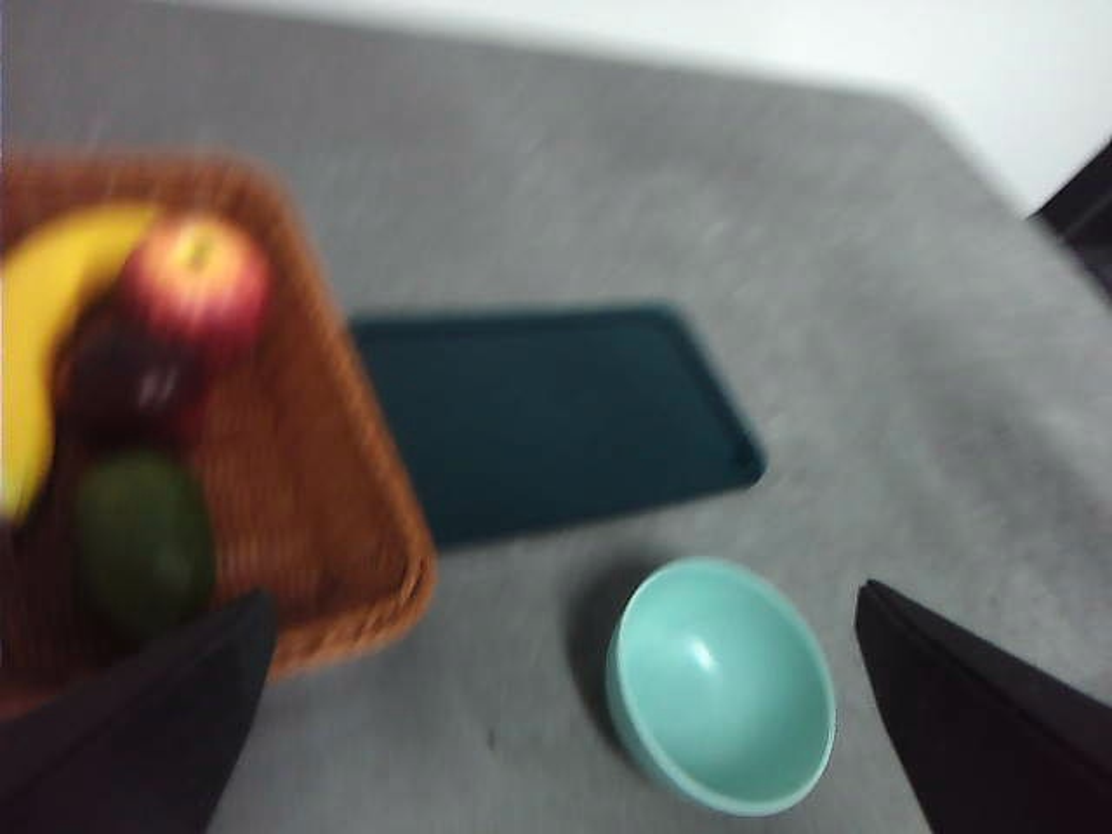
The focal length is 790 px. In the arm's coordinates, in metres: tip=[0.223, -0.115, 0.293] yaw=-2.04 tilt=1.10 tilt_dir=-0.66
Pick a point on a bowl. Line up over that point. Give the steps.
Bowl: pixel (721, 687)
Going straight down, the gripper lands: below the picture
Error right in the picture ≈ 0.181 m
Error up in the picture ≈ 0.109 m
Picture right, in the arm's axes = (cos(yaw), sin(yaw)) = (cos(-2.04), sin(-2.04)) = (-0.452, -0.892)
Picture up, in the arm's axes = (-sin(yaw), cos(yaw)) = (0.892, -0.452)
Move = error right · picture right + error up · picture up = 0.181 · (-0.452, -0.892) + 0.109 · (0.892, -0.452) = (0.015, -0.211) m
New position = tip + move = (0.223, -0.115) + (0.015, -0.211) = (0.238, -0.326) m
Length of the move = √(0.015² + (-0.211)²) = 0.212 m
Lined up already (within 0.02 m)? 0.212 ≥ 0.02, so no
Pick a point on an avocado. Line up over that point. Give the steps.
Avocado: pixel (145, 544)
Going straight down, the gripper lands: below the picture
Error right in the picture ≈ -0.101 m
Error up in the picture ≈ 0.106 m
Picture right, in the arm's axes = (cos(yaw), sin(yaw)) = (cos(-2.04), sin(-2.04)) = (-0.452, -0.892)
Picture up, in the arm's axes = (-sin(yaw), cos(yaw)) = (0.892, -0.452)
Move = error right · picture right + error up · picture up = -0.101 · (-0.452, -0.892) + 0.106 · (0.892, -0.452) = (0.140, 0.042) m
New position = tip + move = (0.223, -0.115) + (0.140, 0.042) = (0.363, -0.073) m
Length of the move = √(0.140² + 0.042²) = 0.146 m
Lined up already (within 0.02 m)? 0.146 ≥ 0.02, so no
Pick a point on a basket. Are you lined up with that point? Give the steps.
Basket: pixel (367, 523)
Going straight down, the gripper lands: below the picture
Error right in the picture ≈ -0.019 m
Error up in the picture ≈ 0.144 m
Picture right, in the arm's axes = (cos(yaw), sin(yaw)) = (cos(-2.04), sin(-2.04)) = (-0.452, -0.892)
Picture up, in the arm's axes = (-sin(yaw), cos(yaw)) = (0.892, -0.452)
Move = error right · picture right + error up · picture up = -0.019 · (-0.452, -0.892) + 0.144 · (0.892, -0.452) = (0.137, -0.048) m
New position = tip + move = (0.223, -0.115) + (0.137, -0.048) = (0.360, -0.163) m
Length of the move = √(0.137² + (-0.048)²) = 0.145 m
Lined up (within 0.02 m)? 0.145 ≥ 0.02, so no
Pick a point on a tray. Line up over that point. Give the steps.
Tray: pixel (548, 419)
Going straight down, the gripper lands: below the picture
Error right in the picture ≈ 0.079 m
Error up in the picture ≈ 0.266 m
Picture right, in the arm's axes = (cos(yaw), sin(yaw)) = (cos(-2.04), sin(-2.04)) = (-0.452, -0.892)
Picture up, in the arm's axes = (-sin(yaw), cos(yaw)) = (0.892, -0.452)
Move = error right · picture right + error up · picture up = 0.079 · (-0.452, -0.892) + 0.266 · (0.892, -0.452) = (0.202, -0.191) m
New position = tip + move = (0.223, -0.115) + (0.202, -0.191) = (0.425, -0.306) m
Length of the move = √(0.202² + (-0.191)²) = 0.278 m
Lined up already (within 0.02 m)? 0.278 ≥ 0.02, so no
